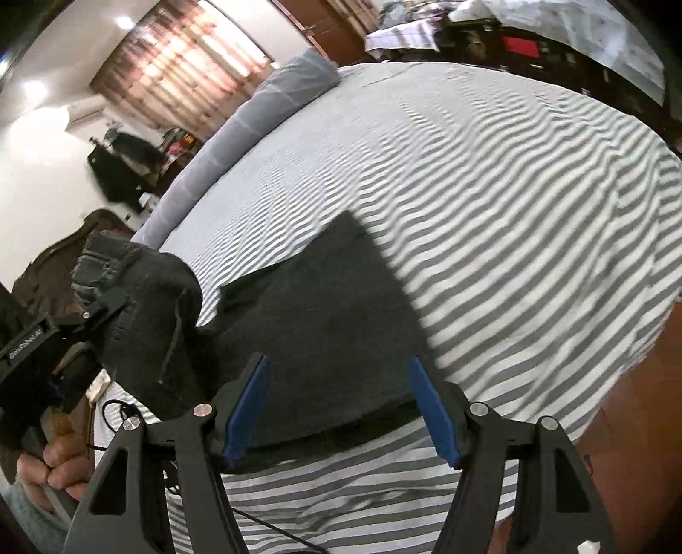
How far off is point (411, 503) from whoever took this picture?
13.7 cm
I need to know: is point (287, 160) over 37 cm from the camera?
Yes
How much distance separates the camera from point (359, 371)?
21.8 cm
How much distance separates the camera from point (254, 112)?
82.3 cm
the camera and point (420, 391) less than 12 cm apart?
Yes
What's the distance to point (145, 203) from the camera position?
179.6 cm
